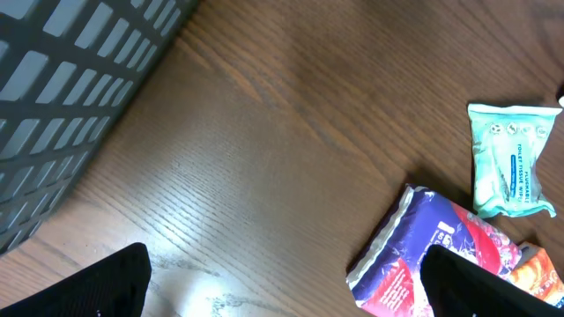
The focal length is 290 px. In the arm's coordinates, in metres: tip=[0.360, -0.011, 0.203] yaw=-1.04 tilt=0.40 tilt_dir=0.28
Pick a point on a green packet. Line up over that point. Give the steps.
Green packet: at (512, 128)
Spot straight below the gripper: (262, 176)
Offset right in the image ≈ 0.255 m
Offset up in the image ≈ 0.055 m
Image right, in the arm's axes = (cos(yaw), sin(yaw)) = (cos(-1.04), sin(-1.04)) = (0.506, -0.862)
Image up, in the arm's axes = (-sin(yaw), cos(yaw)) = (0.862, 0.506)
Move = offset right * image right + offset up * image up = 0.255 * (0.506, -0.862) + 0.055 * (0.862, 0.506) = (0.176, -0.192) m
Target = tip + move = (0.360, -0.011) + (0.176, -0.192) = (0.536, -0.203) m
Distance to move = sqrt(0.176^2 + (-0.192)^2) = 0.260 m
Lined up already (within 0.02 m)? 0.260 >= 0.02, so no
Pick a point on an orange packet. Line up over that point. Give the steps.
Orange packet: at (533, 276)
Spot straight below the gripper: (262, 176)
Offset right in the image ≈ 0.292 m
Offset up in the image ≈ -0.104 m
Image right, in the arm's axes = (cos(yaw), sin(yaw)) = (cos(-1.04), sin(-1.04)) = (0.506, -0.862)
Image up, in the arm's axes = (-sin(yaw), cos(yaw)) = (0.862, 0.506)
Move = offset right * image right + offset up * image up = 0.292 * (0.506, -0.862) + (-0.104) * (0.862, 0.506) = (0.058, -0.304) m
Target = tip + move = (0.360, -0.011) + (0.058, -0.304) = (0.418, -0.315) m
Distance to move = sqrt(0.058^2 + (-0.304)^2) = 0.309 m
Lined up already (within 0.02 m)? 0.309 >= 0.02, so no
